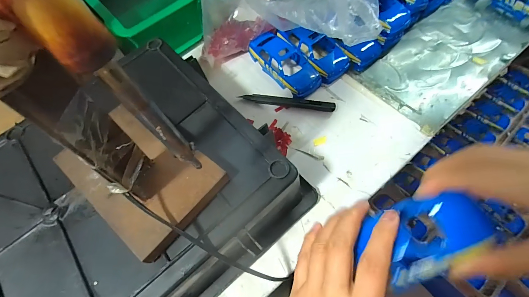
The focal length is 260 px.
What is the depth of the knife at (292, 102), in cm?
39.2
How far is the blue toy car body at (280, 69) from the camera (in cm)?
40.3
